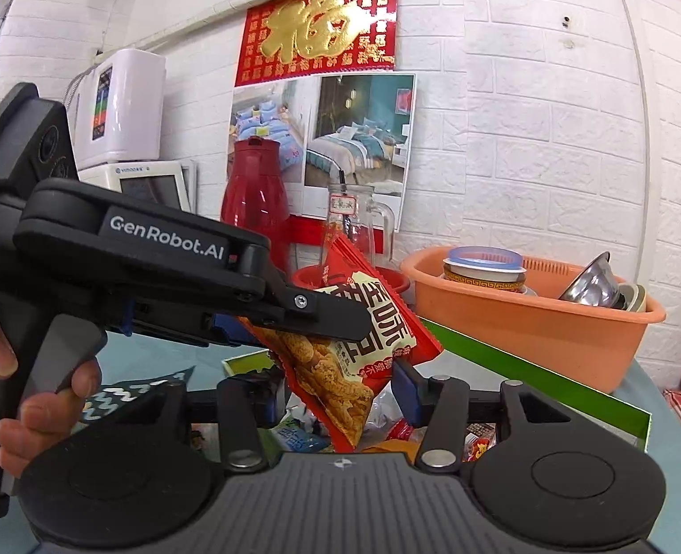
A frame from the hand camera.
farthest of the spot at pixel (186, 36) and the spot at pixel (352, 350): the spot at pixel (186, 36)
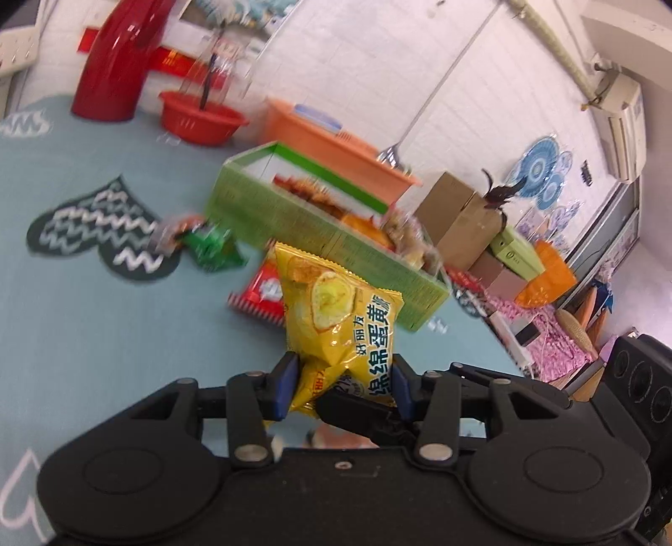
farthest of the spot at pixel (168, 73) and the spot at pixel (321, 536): the spot at pixel (168, 73)
